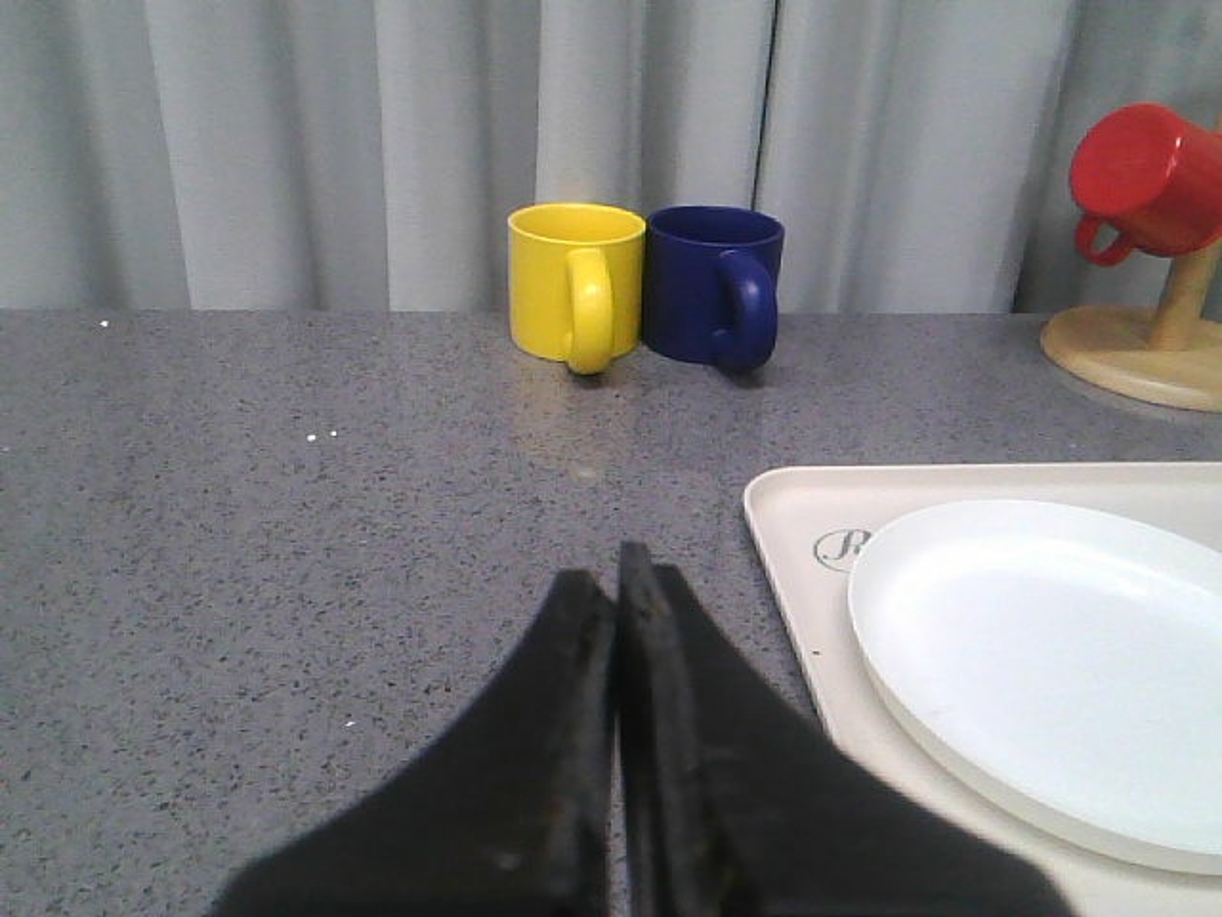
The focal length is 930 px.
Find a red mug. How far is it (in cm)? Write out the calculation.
Pixel: (1148, 167)
Opposite edges: (1145, 104), (1145, 251)
Apparent size = 251 - 104 = 147 px
Real size: about 8.3 cm
Depth = focal length * real size / apparent size = 930 * 8.3 / 147 = 52.5 cm
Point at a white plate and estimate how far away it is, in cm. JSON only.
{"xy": [1041, 639], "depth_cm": 37.5}
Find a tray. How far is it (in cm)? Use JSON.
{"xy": [812, 516], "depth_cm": 44.9}
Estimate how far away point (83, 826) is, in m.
0.287
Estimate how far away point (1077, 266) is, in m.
0.707
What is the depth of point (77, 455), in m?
0.480
